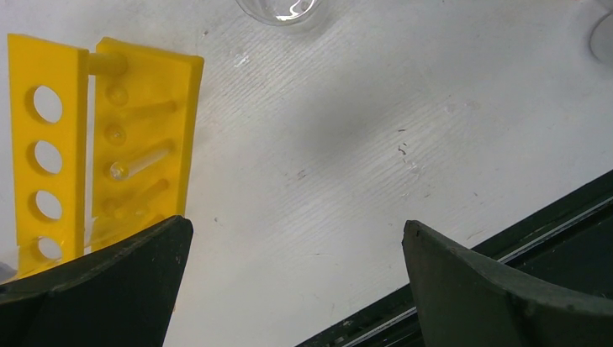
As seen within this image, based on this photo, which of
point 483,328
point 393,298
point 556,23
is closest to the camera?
point 483,328

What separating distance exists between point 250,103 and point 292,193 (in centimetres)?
8.1

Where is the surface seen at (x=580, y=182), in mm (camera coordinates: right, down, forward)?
(221, 7, 289)

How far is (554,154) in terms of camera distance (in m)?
0.28

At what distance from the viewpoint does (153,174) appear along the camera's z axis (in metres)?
0.29

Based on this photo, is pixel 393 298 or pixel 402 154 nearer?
pixel 402 154

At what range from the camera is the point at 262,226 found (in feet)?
1.04

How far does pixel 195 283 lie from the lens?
33.9 centimetres

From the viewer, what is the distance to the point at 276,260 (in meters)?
0.33

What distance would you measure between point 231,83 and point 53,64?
118 mm

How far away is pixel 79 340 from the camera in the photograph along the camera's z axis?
78mm

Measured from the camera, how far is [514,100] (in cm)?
27.4

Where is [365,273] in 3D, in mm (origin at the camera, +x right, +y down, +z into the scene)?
(53, 90, 325)

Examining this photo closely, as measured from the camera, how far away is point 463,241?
1.016 feet

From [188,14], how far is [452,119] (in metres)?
0.21

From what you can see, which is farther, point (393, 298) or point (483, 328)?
point (393, 298)

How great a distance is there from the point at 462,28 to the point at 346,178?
140mm

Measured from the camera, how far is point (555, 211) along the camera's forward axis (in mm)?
299

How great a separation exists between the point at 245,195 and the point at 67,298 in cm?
23.6

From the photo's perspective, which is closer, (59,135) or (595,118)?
(59,135)

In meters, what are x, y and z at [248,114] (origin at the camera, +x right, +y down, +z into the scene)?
(-0.046, -0.047, 0.291)

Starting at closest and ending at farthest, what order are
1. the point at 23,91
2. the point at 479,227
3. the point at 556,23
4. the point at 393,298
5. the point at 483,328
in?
the point at 483,328, the point at 23,91, the point at 556,23, the point at 479,227, the point at 393,298
